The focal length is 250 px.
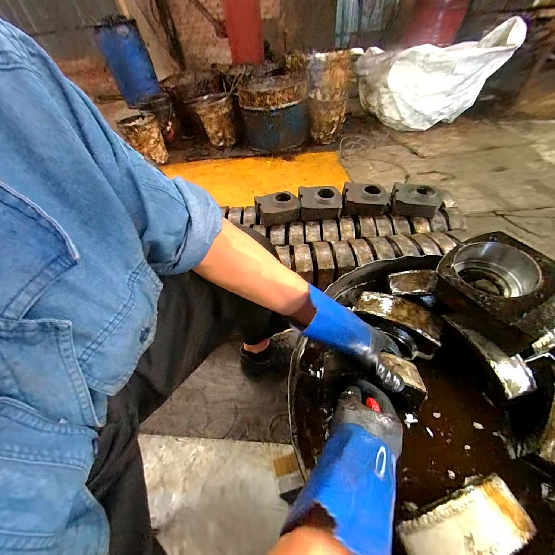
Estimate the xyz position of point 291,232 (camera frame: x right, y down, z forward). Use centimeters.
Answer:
(6.3, -19.8, 108.7)

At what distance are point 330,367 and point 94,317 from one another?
15.23 inches

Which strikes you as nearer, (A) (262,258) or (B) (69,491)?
(B) (69,491)

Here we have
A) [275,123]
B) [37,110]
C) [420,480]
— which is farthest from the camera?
[275,123]

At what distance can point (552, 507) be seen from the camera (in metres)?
0.33

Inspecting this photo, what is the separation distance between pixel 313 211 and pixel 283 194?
168mm

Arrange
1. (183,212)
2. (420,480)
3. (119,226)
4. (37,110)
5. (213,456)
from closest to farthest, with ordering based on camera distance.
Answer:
1. (37,110)
2. (119,226)
3. (183,212)
4. (420,480)
5. (213,456)

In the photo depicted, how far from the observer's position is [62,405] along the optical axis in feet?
0.64

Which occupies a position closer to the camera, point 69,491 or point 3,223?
point 3,223

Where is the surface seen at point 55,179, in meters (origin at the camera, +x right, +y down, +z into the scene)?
(-0.174, -0.076, 0.193)

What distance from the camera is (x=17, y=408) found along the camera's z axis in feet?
0.57

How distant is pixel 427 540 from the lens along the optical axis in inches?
10.97

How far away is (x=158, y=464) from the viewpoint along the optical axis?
677 mm

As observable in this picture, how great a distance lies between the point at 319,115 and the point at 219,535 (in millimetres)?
2587

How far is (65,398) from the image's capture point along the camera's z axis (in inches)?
7.75

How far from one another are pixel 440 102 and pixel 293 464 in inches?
111.08

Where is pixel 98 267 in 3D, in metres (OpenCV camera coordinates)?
(-0.161, -0.009, 0.222)

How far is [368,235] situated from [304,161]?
1241 millimetres

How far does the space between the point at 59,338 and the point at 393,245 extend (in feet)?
3.36

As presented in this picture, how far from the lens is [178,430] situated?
2.390ft

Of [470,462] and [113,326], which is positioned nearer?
[113,326]

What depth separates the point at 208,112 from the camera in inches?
85.87

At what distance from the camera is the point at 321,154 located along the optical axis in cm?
210.1
